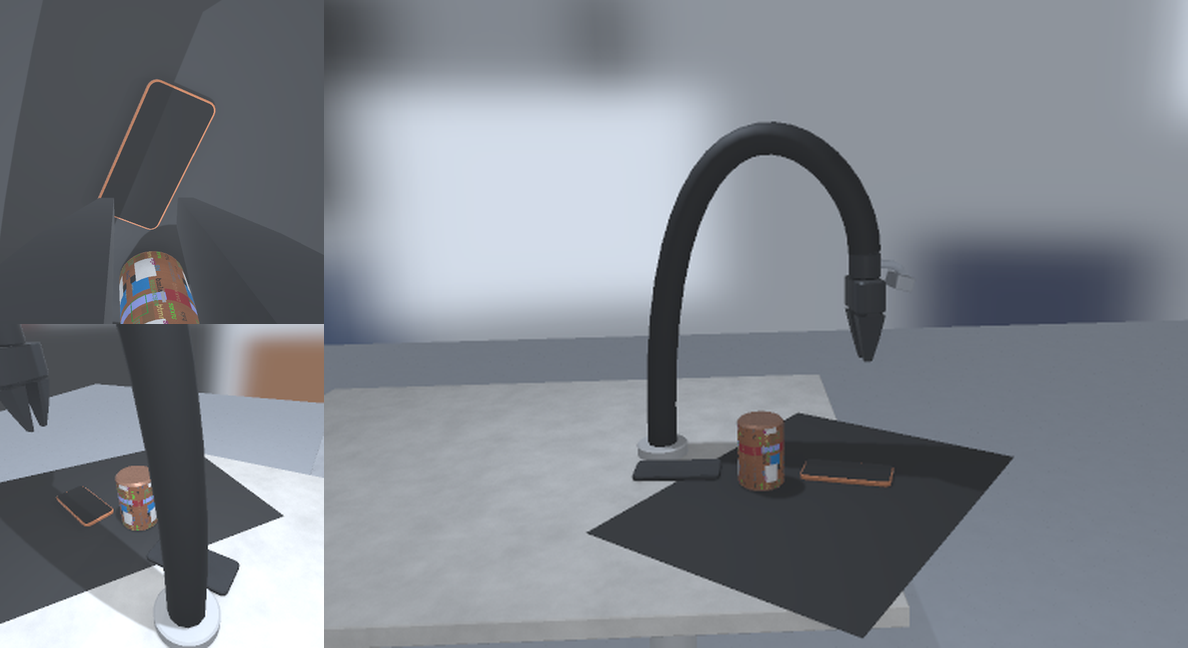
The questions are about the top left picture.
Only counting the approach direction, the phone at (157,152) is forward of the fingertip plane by 18.0 centimetres.
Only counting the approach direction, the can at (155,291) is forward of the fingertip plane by 12.1 centimetres.
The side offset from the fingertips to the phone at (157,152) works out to 2.6 centimetres to the right.
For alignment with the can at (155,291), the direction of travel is right.
